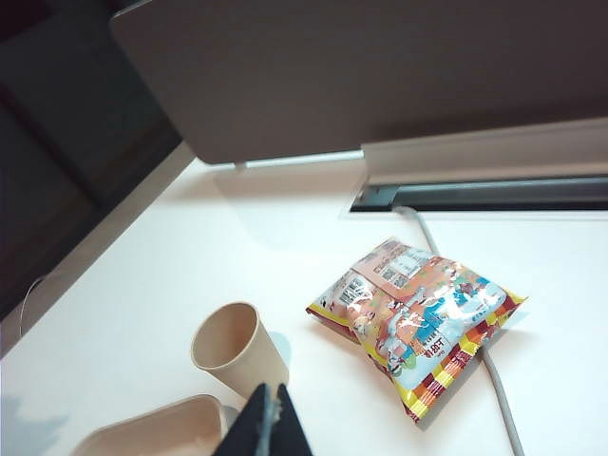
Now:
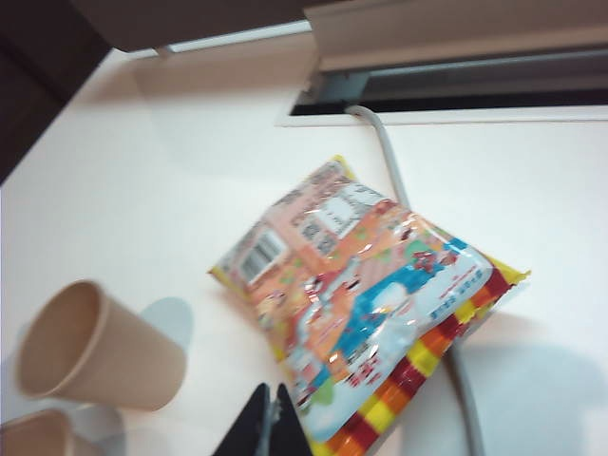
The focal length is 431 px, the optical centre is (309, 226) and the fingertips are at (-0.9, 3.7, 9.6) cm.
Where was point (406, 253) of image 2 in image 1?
[454, 284]
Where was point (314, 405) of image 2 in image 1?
[404, 369]
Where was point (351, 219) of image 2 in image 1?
[416, 267]
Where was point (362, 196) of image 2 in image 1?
[421, 254]
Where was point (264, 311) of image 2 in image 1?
[359, 323]
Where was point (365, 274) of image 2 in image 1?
[429, 295]
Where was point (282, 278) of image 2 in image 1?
[371, 303]
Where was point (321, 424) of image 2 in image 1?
[409, 380]
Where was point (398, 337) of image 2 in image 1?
[453, 330]
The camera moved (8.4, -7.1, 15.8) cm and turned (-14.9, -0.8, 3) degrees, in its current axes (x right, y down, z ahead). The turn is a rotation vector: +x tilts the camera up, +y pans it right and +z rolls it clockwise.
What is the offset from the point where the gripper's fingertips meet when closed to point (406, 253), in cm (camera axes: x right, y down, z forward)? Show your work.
In image 1: (454, 284)
Lens distortion: small
Without the rotation = (454, 284) rotated by (14.9, 0.8, -3) degrees = (461, 163)
Parallax in y = 163 - 253 = -90 px
Pixels from centre = 163 - 226 = -63 px
Depth = (focal length * move down - pixels from centre * move ahead) / parallax = (431 * (-7.1) - (-63) * 15.8) / (-90) = (-3060.1 - (-995.4)) / (-90) = -2064.7 / (-90) = 22.9 cm
Right of the camera = (x - centre x) * depth / focal length = (406 - 309) * 22.9 / 431 = 5.2 cm
Down from the camera = (y - centre y) * depth / focal length = (253 - 226) * 22.9 / 431 = 1.4 cm
From the fingertips = (right, down, depth) - fingertips = (5.2, 1.4, 22.9) - (-0.9, 3.7, 9.6) = (6.1, -2.3, 13.3) cm
Between the fingers? no
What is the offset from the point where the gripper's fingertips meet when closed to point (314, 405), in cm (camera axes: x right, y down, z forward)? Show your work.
In image 1: (404, 369)
Lens distortion: small
Without the rotation = (404, 369) rotated by (14.9, 0.8, -3) degrees = (410, 247)
Parallax in y = 247 - 405 = -158 px
Pixels from centre = 247 - 226 = 21 px
Depth = (focal length * move down - pixels from centre * move ahead) / parallax = (431 * (-7.1) - 21 * 15.8) / (-158) = (-3060.1 - 331.8) / (-158) = -3391.9 / (-158) = 21.5 cm
Right of the camera = (x - centre x) * depth / focal length = (314 - 309) * 21.5 / 431 = 0.2 cm
Down from the camera = (y - centre y) * depth / focal length = (405 - 226) * 21.5 / 431 = 8.9 cm
From the fingertips = (right, down, depth) - fingertips = (0.2, 8.9, 21.5) - (-0.9, 3.7, 9.6) = (1.1, 5.2, 11.9) cm
Between the fingers? no
